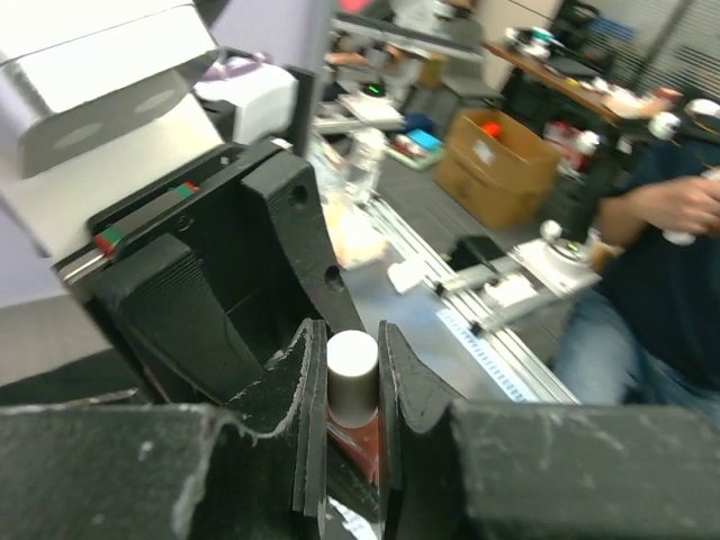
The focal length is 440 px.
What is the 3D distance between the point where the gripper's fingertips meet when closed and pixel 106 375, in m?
0.592

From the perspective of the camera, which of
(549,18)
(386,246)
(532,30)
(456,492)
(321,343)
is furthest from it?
(549,18)

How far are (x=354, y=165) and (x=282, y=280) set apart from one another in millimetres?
845

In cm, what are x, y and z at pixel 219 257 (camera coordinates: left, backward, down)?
(4.3, -13.5, -0.5)

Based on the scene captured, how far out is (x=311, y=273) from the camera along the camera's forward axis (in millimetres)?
142

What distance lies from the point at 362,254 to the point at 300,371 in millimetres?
819

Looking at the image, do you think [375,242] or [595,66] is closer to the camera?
[375,242]

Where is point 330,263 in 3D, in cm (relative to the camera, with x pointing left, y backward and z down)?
(1.0, -14.7, -0.3)

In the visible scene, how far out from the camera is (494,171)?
259.6 cm

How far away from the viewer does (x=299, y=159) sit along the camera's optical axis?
133 mm

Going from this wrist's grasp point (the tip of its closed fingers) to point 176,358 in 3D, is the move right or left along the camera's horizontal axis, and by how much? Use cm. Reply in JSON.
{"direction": "left", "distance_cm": 4.5}

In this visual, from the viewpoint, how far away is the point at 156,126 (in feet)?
0.389

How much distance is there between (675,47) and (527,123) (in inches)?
41.36

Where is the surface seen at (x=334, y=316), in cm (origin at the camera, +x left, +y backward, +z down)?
(0.9, -14.9, 1.5)

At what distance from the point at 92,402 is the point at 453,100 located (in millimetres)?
3981

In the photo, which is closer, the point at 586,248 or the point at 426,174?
the point at 586,248

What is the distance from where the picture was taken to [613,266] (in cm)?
100.8

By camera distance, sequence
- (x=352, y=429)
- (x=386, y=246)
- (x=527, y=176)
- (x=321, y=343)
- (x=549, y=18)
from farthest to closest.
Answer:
(x=549, y=18) → (x=527, y=176) → (x=386, y=246) → (x=352, y=429) → (x=321, y=343)

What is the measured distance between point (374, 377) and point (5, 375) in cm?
68.1

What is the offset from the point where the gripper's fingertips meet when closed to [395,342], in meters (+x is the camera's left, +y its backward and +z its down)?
(-0.012, 0.035, 0.000)

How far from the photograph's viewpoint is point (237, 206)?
13.1 centimetres

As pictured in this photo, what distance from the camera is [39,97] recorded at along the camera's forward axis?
0.221 feet

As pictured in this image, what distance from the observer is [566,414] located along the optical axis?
0.034m

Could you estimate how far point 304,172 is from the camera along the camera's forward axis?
5.12 inches

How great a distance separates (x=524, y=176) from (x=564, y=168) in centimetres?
92.4

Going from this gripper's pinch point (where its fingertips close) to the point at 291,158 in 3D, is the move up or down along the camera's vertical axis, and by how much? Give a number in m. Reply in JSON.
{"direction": "up", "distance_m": 0.053}

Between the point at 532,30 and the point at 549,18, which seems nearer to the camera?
the point at 532,30
